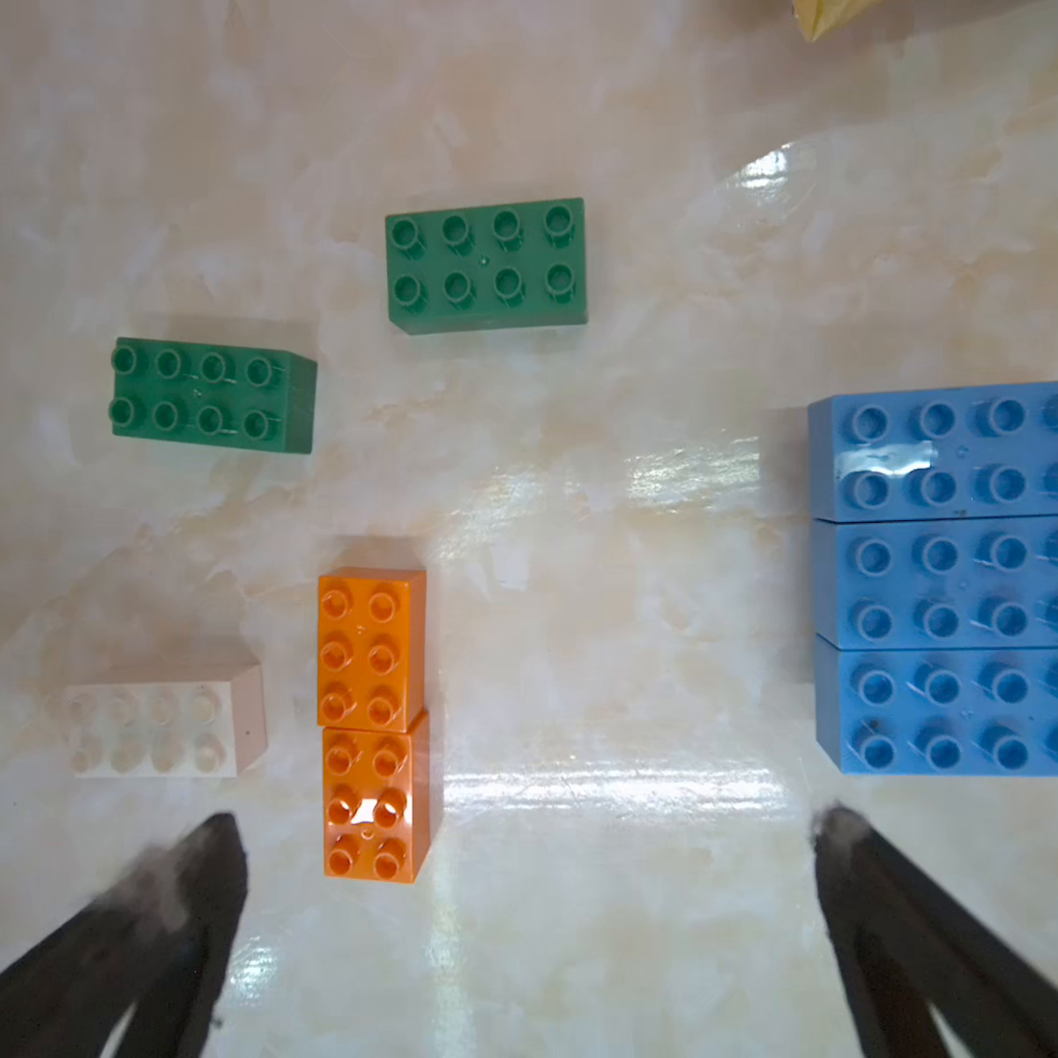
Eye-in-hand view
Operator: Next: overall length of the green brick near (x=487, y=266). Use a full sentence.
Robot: The real-world length of the green brick near (x=487, y=266) comes to approximately 63mm.
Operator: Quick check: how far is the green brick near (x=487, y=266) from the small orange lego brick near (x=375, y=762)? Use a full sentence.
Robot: The green brick near (x=487, y=266) and the small orange lego brick near (x=375, y=762) are 154mm apart.
